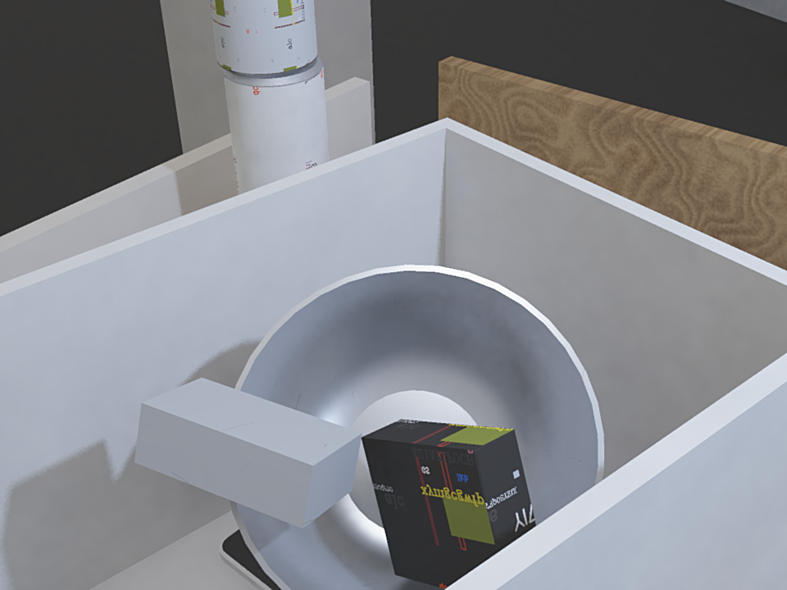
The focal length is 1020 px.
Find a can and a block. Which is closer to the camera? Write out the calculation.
Can: pixel (276, 125), depth ≈ 74.9 cm
Block: pixel (248, 450), depth ≈ 45.1 cm
Depths: 45.1 < 74.9
Closer: block
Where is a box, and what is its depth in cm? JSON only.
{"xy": [447, 496], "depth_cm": 47.0}
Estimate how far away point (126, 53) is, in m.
3.53
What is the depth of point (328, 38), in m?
1.56
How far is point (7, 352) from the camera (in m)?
0.52
